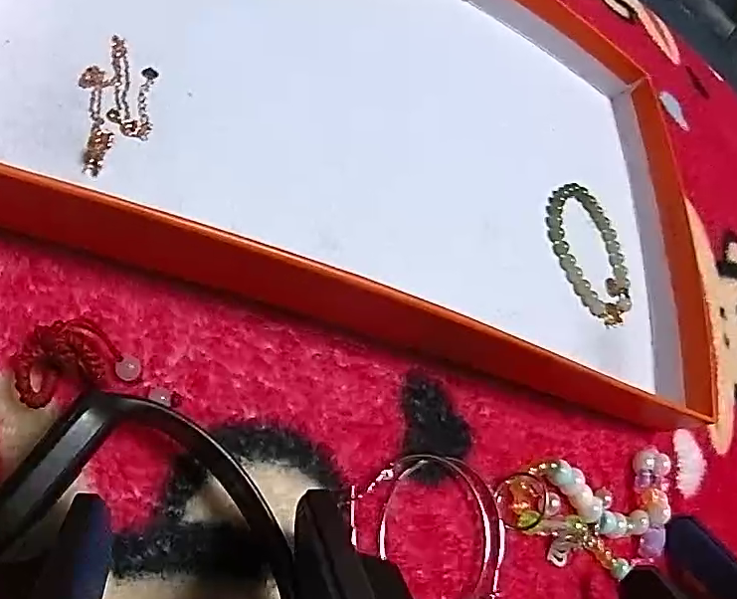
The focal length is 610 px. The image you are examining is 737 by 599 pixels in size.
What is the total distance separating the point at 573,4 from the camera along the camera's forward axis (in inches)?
13.96

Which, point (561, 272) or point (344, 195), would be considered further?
point (561, 272)

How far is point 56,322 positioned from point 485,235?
0.483ft

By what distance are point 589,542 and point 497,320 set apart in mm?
87

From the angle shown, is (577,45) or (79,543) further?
(577,45)

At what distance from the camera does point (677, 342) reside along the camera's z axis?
0.252 m

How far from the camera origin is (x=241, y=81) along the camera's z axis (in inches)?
7.05

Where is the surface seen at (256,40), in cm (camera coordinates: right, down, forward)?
(-3.3, -8.7, 18.9)

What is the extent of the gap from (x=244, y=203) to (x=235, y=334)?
0.038 metres

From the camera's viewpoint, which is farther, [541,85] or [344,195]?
[541,85]

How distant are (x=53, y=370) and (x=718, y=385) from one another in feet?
1.047

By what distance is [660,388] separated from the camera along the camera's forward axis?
251 millimetres

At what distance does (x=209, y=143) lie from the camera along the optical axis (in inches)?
6.48

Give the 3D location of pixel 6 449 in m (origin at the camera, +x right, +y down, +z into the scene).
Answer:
(-0.076, 0.032, 0.111)

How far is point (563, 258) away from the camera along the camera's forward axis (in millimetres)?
237

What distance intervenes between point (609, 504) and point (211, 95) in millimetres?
196

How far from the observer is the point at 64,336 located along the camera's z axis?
4.72 inches

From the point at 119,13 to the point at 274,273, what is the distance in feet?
0.336

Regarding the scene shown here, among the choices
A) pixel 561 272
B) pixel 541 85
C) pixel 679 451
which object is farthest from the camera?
pixel 541 85

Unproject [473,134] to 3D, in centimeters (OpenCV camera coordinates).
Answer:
(4.3, -6.3, 23.2)

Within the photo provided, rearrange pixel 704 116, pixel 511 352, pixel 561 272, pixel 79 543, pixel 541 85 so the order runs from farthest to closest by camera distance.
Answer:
1. pixel 704 116
2. pixel 541 85
3. pixel 561 272
4. pixel 511 352
5. pixel 79 543

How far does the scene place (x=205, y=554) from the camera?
0.419 ft

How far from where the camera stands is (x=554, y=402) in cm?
21.2
